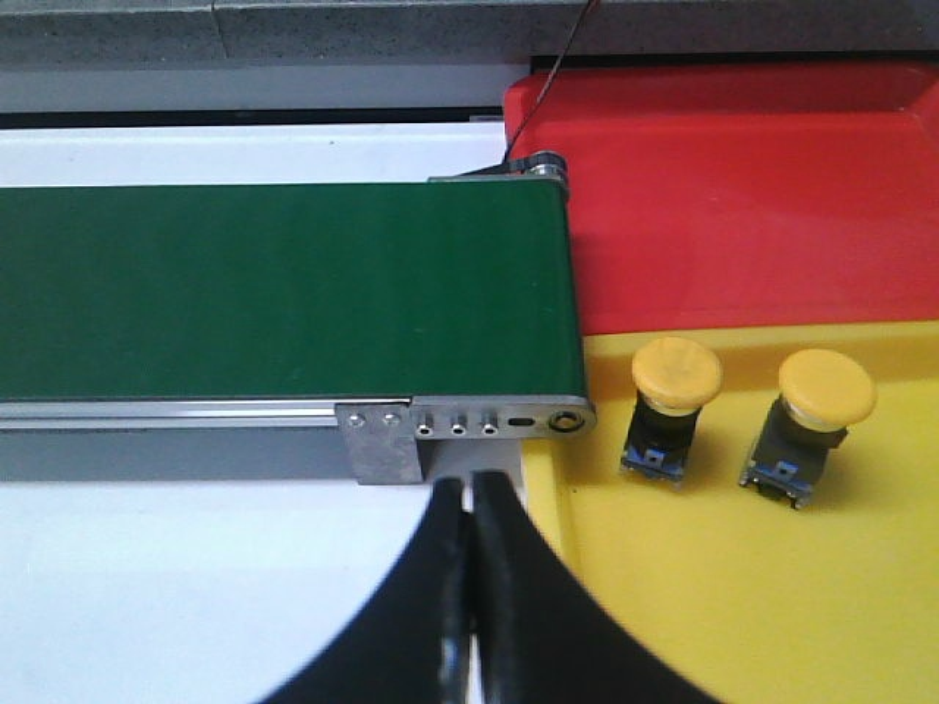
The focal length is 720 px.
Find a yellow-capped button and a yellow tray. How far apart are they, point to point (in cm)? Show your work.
Yellow-capped button: pixel (677, 373), depth ≈ 30.8 cm
Yellow tray: pixel (771, 602), depth ≈ 31.8 cm
Difference in the image plane ≈ 10.9 cm
Depth difference = 31.8 - 30.8 = 1.0 cm
Straight-line distance = sqrt(difference in the image plane^2 + depth difference^2) = sqrt(10.9^2 + 1.0^2) = 10.9 cm
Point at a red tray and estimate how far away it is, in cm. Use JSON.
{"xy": [765, 194], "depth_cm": 49.6}
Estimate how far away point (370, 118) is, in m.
0.573
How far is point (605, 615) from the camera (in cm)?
7.5
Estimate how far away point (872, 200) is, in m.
0.487
